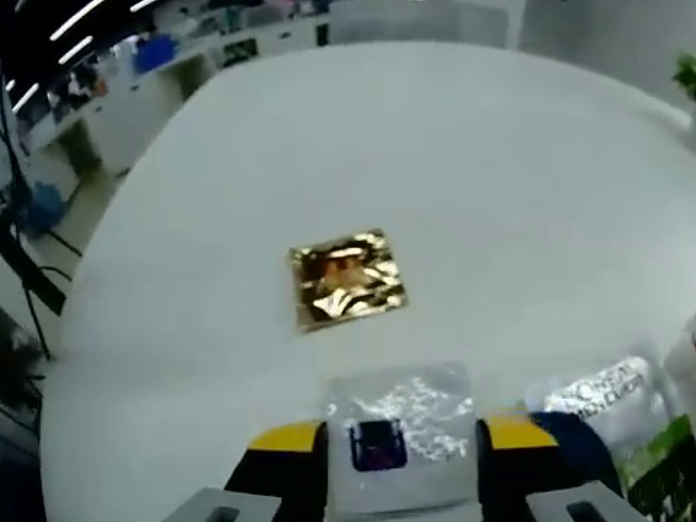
**Calling sorted(objects, key=lambda o: o.y) on pixel coordinates with y pointing down, which is last, the gold sachet @ <347, 279> or the dark green sachet @ <631, 442>?
[A] the dark green sachet [B] the gold sachet**
A

**If x increases rightward in the image, is the image x of the dark green sachet @ <631, 442> minus the image x of the gold sachet @ <347, 279> positive or negative?
[A] positive [B] negative**
A

**Suppose the gripper picks items starting from the bottom of the frame and working up. Which of the gold sachet @ <347, 279> or the dark green sachet @ <631, 442> does it pick first?
[A] the gold sachet [B] the dark green sachet**
B

**With the camera held level facing north, which way from centre lies the dark green sachet @ <631, 442>, east or west?
[A] east [B] west**
A

